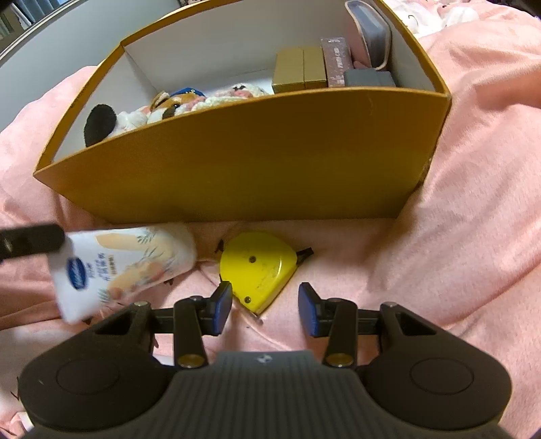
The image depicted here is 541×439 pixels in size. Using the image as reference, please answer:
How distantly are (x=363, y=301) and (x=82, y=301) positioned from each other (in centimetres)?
17.6

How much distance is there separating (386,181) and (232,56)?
255 millimetres

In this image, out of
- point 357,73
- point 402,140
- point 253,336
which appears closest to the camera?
point 402,140

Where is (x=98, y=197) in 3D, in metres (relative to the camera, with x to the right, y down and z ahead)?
(-0.144, -0.026, 0.182)

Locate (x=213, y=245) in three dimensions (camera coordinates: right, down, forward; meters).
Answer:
(-0.044, 0.015, 0.209)

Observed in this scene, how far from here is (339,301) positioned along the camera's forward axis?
0.100 meters

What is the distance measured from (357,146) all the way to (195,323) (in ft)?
0.334

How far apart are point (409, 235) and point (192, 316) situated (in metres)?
0.122

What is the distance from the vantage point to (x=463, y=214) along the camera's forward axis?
10.1cm

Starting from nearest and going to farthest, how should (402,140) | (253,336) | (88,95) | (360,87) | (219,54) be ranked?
(360,87)
(402,140)
(253,336)
(88,95)
(219,54)

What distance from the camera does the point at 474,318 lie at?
0.081m

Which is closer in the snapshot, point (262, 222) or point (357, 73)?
point (357, 73)

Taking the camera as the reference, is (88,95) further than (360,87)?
Yes

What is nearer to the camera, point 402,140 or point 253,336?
point 402,140

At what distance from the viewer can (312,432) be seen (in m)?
0.033

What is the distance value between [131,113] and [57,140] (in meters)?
0.083

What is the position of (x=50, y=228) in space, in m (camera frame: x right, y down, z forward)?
(-0.108, 0.001, 0.093)

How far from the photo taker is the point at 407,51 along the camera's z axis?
0.325 ft

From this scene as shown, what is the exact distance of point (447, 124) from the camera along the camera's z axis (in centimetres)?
11.4

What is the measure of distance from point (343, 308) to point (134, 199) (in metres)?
0.171

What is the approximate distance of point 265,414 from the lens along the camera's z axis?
3.7cm

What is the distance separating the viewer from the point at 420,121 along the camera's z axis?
3.41 inches

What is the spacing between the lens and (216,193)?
0.166 metres
